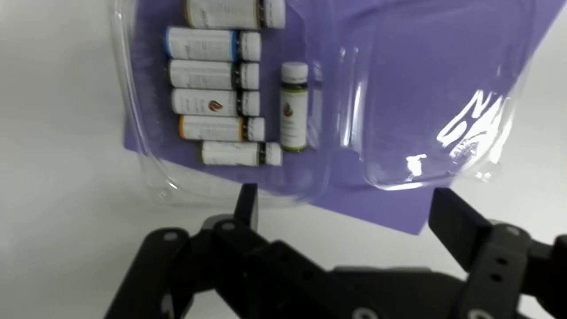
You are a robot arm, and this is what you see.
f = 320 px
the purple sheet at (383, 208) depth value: 353 millimeters
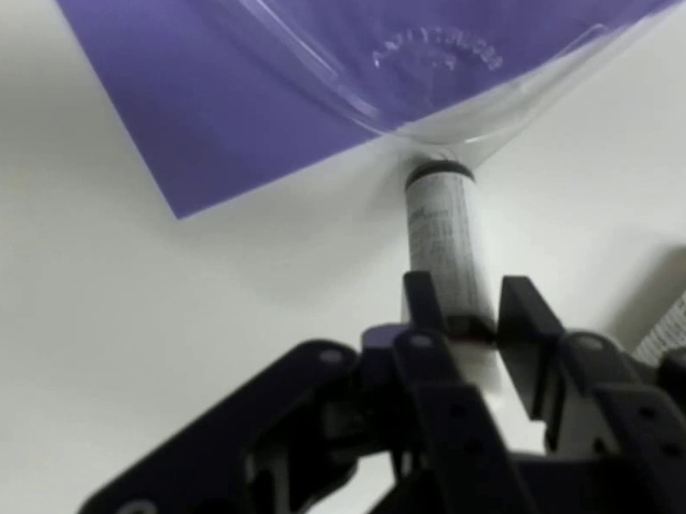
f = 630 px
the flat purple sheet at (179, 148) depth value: 238 millimeters
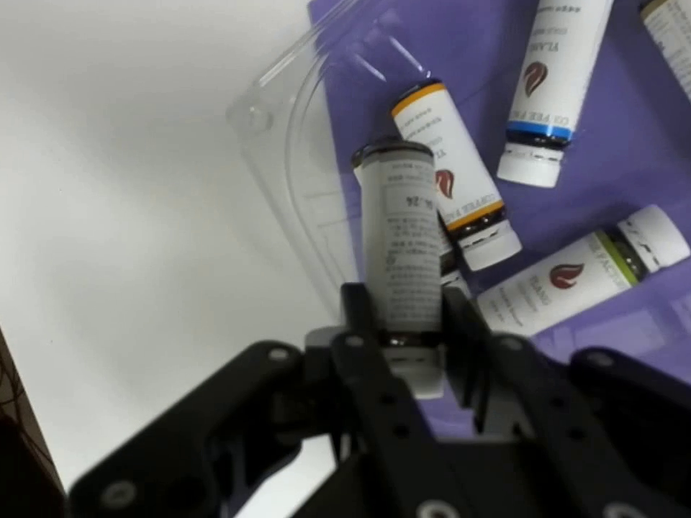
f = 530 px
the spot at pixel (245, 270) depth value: 287 millimeters
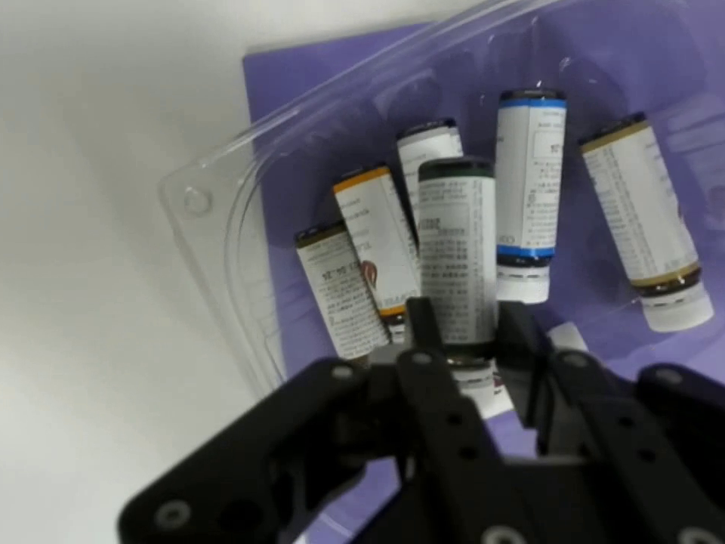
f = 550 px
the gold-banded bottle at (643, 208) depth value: 193 millimeters
